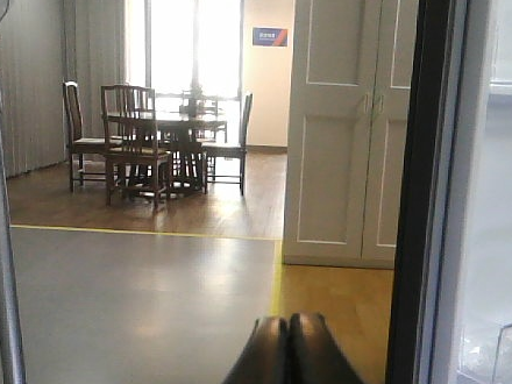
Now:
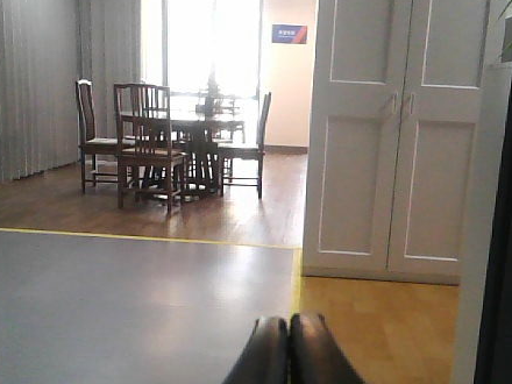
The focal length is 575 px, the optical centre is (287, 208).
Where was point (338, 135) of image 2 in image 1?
[314, 133]
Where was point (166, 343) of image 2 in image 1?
[158, 323]
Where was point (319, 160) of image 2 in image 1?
[297, 157]
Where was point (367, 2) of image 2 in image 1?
[339, 10]
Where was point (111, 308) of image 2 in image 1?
[105, 294]
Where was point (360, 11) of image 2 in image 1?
[333, 18]
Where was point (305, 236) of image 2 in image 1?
[285, 229]
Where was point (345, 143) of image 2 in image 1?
[321, 141]
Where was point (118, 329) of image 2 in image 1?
[112, 312]
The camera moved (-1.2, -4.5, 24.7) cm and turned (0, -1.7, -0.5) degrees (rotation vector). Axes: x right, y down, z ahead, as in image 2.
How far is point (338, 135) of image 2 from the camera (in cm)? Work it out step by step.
In image 1: (314, 133)
Lens distortion: small
Without the rotation = (314, 133) rotated by (0, 1.7, 0.5) degrees = (332, 133)
Disparity in x = 332 - 338 = -6 px, too small to triangulate
Estimated depth ≈ 327.7 cm
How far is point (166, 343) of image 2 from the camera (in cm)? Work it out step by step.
In image 1: (158, 323)
Lens distortion: small
Without the rotation = (158, 323) rotated by (0, 1.7, 0.5) degrees = (175, 321)
Disparity in y = 321 - 343 = -22 px
Pixels from centre = 321 - 208 = 113 px
Depth = (focal length × move down - pixels from centre × move ahead) / disparity = (575 × (-4.5) - 113 × 24.7) / (-22) = (-2587.5 - 2791.1) / (-22) = -5378.6 / (-22) = 244.5 cm
